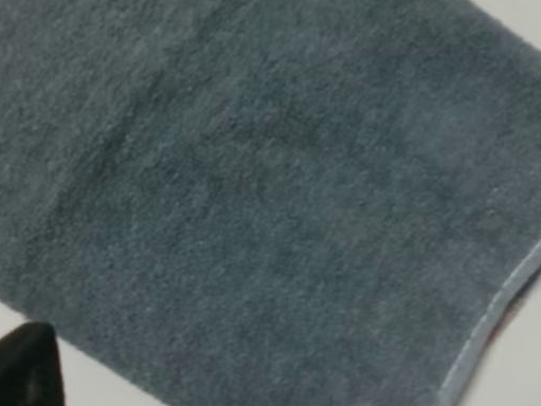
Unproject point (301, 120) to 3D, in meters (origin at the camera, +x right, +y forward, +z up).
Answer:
(0.011, 0.223, 0.029)

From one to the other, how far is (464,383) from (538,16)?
5.26 inches

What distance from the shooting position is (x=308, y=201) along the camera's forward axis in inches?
8.77

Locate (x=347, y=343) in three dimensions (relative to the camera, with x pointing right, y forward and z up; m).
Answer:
(0.027, 0.222, -0.048)

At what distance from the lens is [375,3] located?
0.222 metres

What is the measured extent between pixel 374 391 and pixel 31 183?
0.445 feet

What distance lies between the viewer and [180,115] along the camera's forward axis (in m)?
0.220

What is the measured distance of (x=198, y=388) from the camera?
8.66 inches

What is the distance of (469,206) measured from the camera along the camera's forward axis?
22.5cm

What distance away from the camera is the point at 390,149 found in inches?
8.83

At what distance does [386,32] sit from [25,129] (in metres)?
0.127

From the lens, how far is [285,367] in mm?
220

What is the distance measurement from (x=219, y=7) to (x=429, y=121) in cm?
8.2

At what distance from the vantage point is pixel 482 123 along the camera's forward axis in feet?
0.740

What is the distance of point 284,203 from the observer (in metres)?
0.223

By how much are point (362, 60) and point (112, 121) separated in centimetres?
8.8

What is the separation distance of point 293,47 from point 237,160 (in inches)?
1.71

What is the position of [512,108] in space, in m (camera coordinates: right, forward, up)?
(0.085, 0.225, 0.033)
